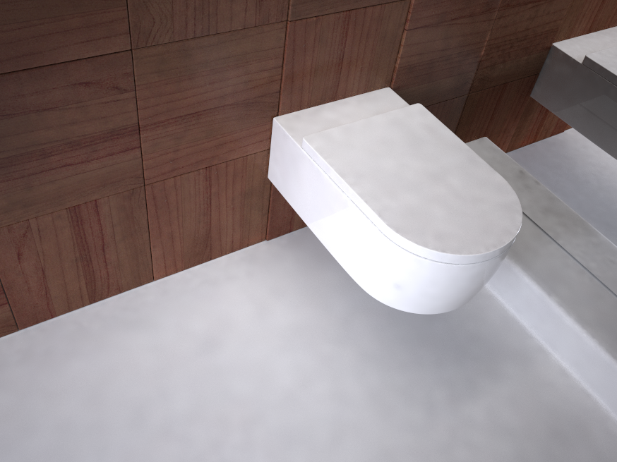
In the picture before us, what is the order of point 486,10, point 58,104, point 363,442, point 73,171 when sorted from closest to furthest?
point 58,104 → point 73,171 → point 363,442 → point 486,10

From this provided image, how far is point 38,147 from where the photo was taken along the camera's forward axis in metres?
1.13

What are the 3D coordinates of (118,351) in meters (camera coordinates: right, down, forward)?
(-0.42, 0.27, 1.40)

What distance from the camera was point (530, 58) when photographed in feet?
4.97

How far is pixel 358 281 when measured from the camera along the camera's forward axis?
131 centimetres

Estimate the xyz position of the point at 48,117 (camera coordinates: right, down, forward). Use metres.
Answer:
(-0.45, -0.20, 1.10)

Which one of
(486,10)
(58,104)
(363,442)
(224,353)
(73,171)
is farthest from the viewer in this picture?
(486,10)

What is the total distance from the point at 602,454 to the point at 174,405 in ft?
3.08

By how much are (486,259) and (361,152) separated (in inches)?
13.5

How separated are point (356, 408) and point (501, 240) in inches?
19.6

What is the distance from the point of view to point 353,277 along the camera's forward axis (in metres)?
1.31

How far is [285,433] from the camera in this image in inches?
51.7

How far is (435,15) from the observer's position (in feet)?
4.74

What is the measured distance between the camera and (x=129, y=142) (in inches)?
48.3

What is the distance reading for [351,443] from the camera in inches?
51.7

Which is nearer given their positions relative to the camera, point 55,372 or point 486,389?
point 55,372

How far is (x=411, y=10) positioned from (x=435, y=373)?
83cm

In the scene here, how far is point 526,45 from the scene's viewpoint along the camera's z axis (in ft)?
4.96

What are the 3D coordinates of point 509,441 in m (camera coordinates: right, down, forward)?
(0.44, 0.46, 1.36)

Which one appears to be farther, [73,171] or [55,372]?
[55,372]

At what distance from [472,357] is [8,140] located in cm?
110

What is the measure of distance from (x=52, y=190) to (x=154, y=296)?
409 mm
